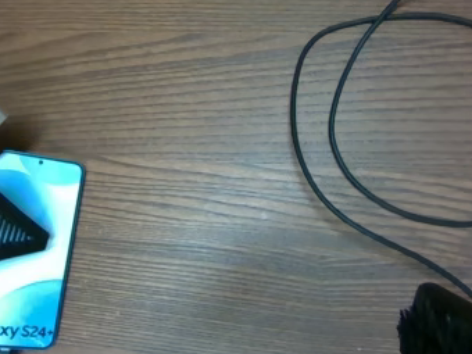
The phone: nearer than 6 in to the end effector's fingertips?
Nope
